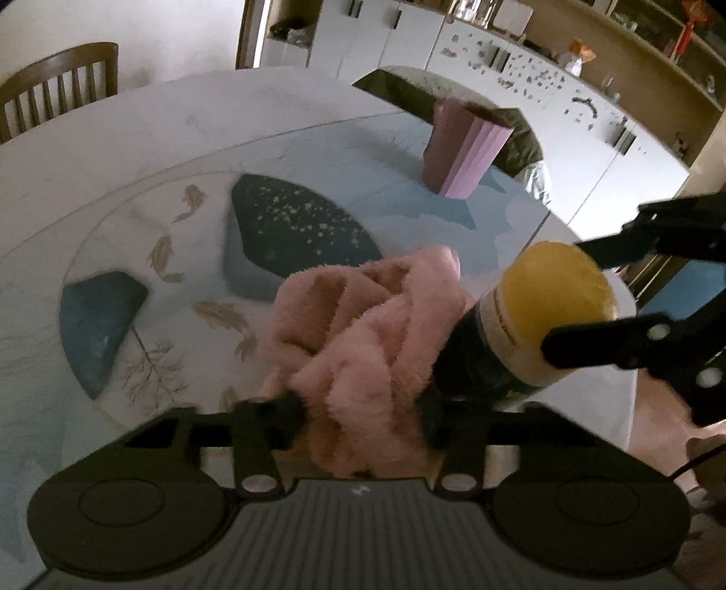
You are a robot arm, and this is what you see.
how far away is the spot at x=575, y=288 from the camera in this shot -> Approximately 4.9in
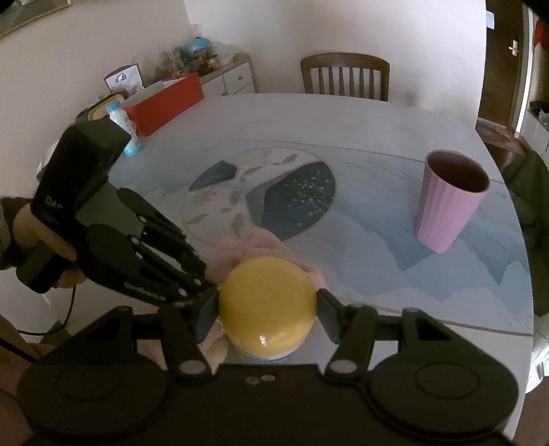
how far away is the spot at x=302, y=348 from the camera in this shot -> Approximately 9.0in
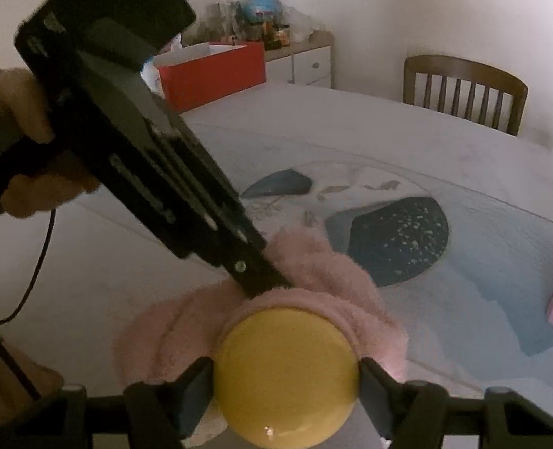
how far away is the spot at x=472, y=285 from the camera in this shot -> Approximately 12.6in
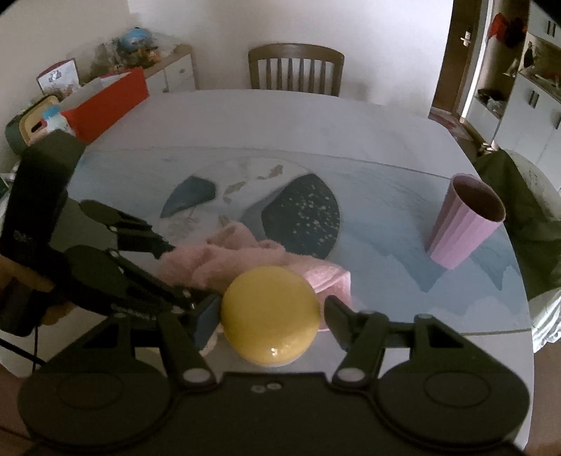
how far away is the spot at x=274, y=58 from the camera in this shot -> Approximately 42.2in
